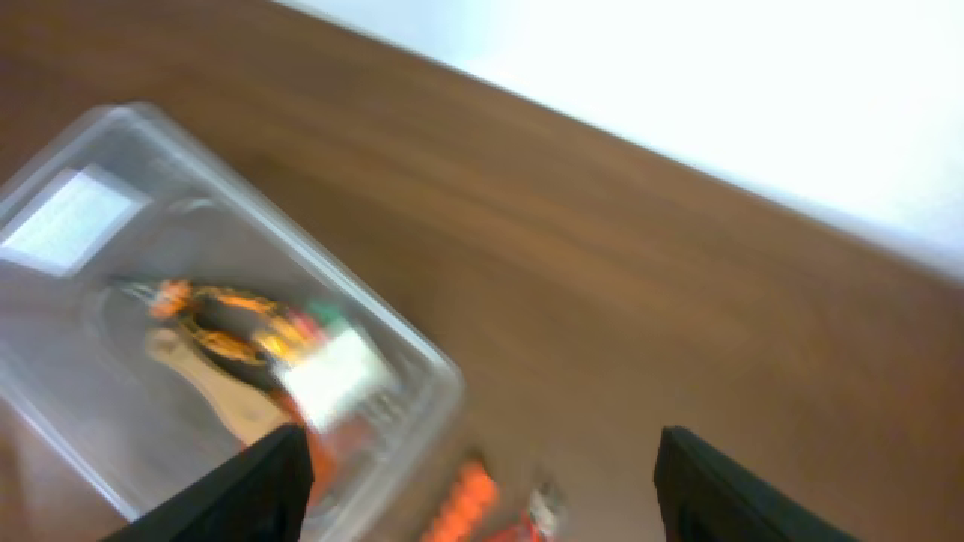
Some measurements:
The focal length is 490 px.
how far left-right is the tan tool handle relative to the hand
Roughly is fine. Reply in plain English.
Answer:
Roughly 17 centimeters to the left for the tan tool handle.
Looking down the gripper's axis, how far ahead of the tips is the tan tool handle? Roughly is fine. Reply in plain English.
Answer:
Roughly 22 centimeters.
